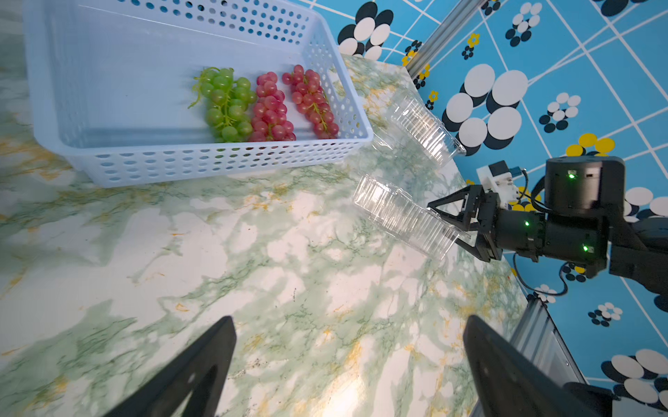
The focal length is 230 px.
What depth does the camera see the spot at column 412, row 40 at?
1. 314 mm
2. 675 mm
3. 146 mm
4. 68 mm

2. 675 mm

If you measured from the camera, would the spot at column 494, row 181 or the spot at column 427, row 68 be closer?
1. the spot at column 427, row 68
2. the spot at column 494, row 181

2. the spot at column 494, row 181

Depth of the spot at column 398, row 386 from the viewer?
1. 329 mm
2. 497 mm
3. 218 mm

1. 329 mm

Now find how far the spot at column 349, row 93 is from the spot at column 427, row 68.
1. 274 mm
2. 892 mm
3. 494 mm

3. 494 mm

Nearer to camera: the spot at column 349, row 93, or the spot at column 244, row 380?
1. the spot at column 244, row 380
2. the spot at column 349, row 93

1. the spot at column 244, row 380

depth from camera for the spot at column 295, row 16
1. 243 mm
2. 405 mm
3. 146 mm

2. 405 mm

